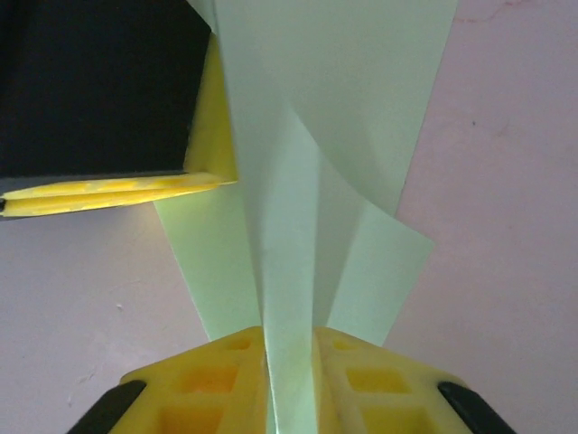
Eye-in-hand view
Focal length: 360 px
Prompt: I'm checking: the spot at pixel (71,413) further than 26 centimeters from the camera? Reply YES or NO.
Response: NO

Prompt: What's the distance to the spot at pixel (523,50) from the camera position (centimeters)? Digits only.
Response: 11.7

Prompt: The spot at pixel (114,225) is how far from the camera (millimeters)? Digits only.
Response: 128

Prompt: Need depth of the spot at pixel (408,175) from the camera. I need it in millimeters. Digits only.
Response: 116

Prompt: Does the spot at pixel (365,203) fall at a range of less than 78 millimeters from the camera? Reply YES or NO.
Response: NO

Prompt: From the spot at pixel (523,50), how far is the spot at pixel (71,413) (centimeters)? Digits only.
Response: 19.6

